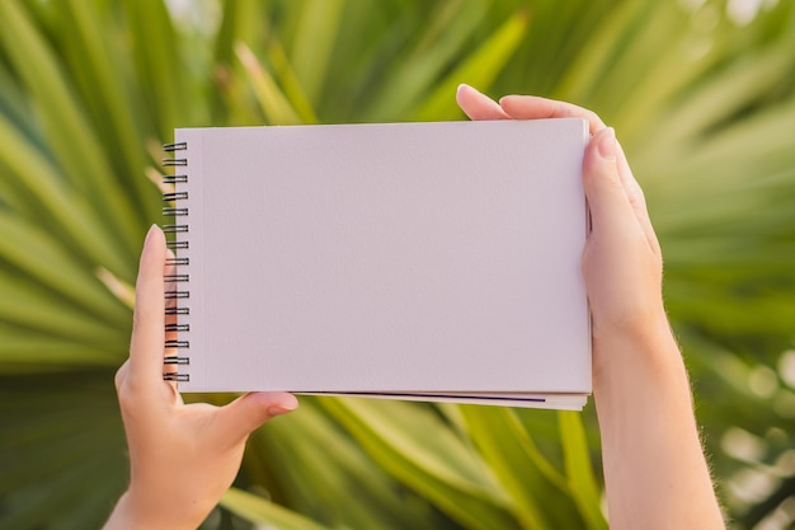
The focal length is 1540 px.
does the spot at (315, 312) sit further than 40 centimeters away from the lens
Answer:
Yes
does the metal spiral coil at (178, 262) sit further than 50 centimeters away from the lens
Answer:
Yes
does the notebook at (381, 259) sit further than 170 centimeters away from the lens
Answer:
No
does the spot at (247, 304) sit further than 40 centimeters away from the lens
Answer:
Yes
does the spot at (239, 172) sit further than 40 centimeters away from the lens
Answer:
Yes
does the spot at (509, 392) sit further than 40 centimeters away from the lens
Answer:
Yes
